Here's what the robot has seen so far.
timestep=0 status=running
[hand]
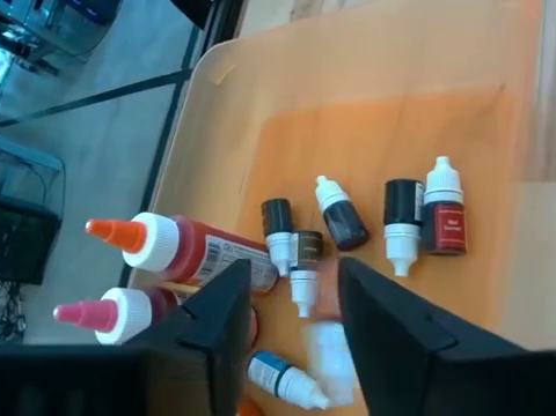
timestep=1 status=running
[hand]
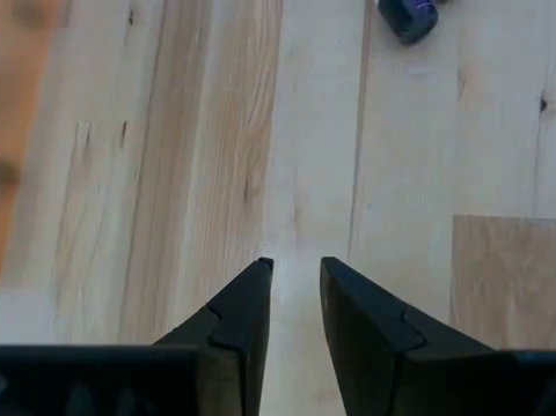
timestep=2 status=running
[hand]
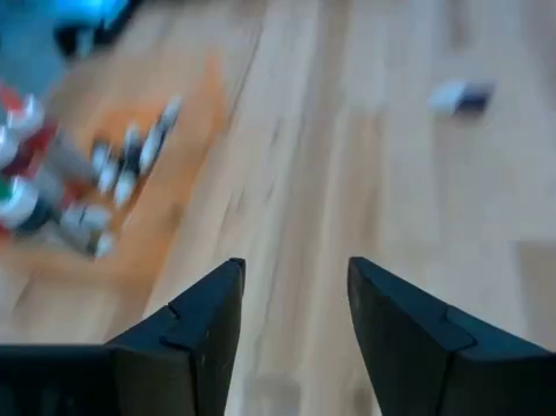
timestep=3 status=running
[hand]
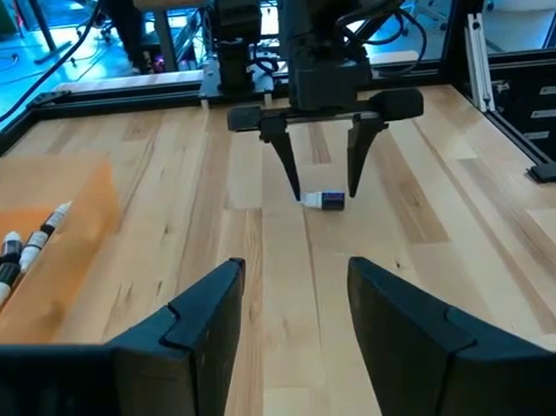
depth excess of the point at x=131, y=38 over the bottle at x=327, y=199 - 221.3cm
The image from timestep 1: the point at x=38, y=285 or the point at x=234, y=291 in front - the point at x=234, y=291
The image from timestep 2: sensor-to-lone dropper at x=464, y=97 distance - 35.7cm
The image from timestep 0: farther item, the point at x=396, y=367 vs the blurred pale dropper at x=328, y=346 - the blurred pale dropper at x=328, y=346
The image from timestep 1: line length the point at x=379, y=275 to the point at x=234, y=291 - 10.5cm
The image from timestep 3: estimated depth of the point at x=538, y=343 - 27.2cm
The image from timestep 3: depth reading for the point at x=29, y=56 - 386.7cm
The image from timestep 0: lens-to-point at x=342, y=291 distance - 10.0cm
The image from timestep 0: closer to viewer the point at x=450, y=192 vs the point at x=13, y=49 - the point at x=450, y=192
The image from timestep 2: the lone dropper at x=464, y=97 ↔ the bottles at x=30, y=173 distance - 40.1cm
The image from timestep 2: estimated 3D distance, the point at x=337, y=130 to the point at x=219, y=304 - 31.3cm
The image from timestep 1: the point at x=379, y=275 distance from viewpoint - 17.0cm
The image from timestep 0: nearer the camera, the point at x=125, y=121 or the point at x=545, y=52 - the point at x=545, y=52
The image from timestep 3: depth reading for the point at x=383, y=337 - 8.0cm
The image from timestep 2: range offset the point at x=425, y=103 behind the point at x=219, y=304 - 28.8cm
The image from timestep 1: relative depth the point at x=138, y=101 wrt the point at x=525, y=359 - 18.8cm
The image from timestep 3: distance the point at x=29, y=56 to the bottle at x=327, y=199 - 467.8cm
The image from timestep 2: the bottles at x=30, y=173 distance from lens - 32.0cm
